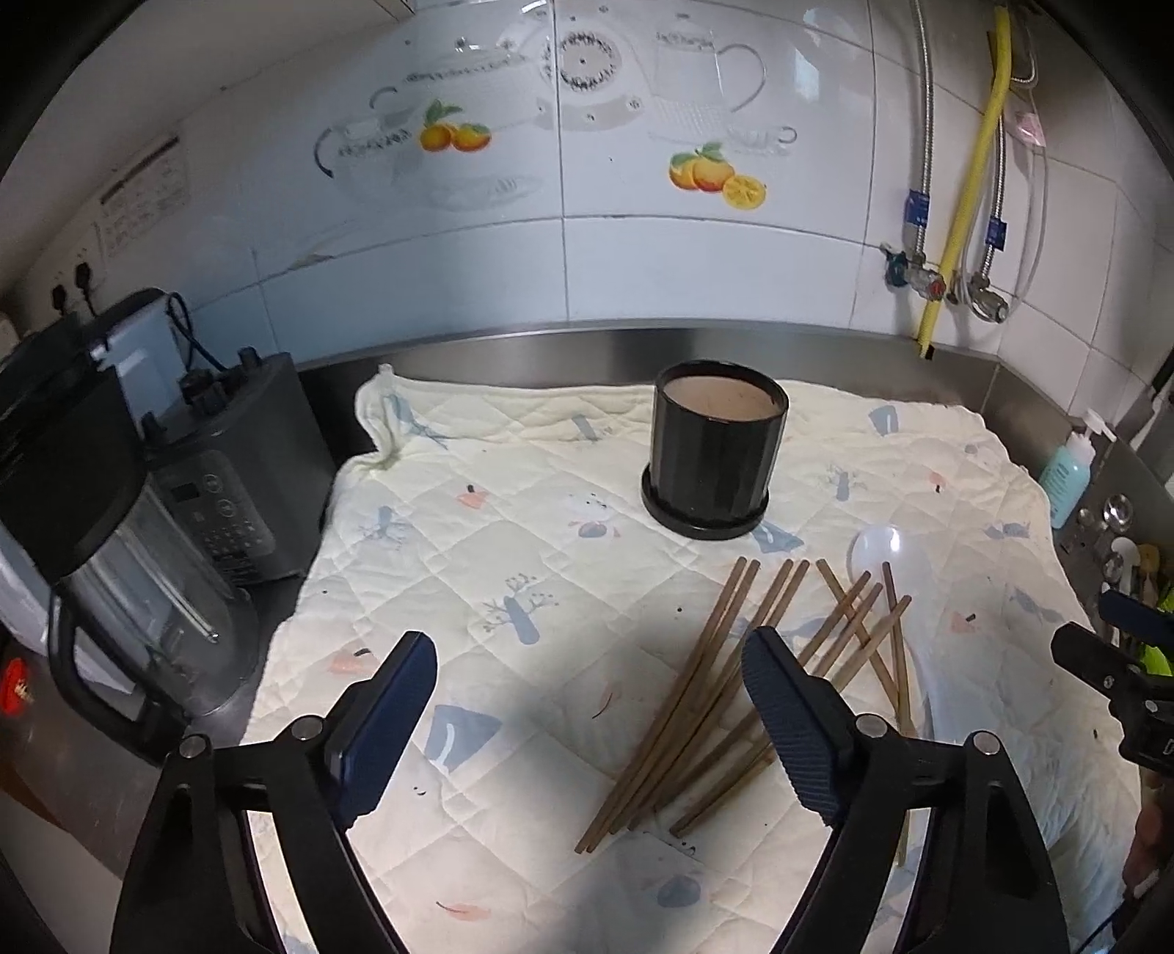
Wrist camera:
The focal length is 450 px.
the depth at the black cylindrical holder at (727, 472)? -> 31.6 centimeters
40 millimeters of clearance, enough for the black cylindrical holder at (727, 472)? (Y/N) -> N
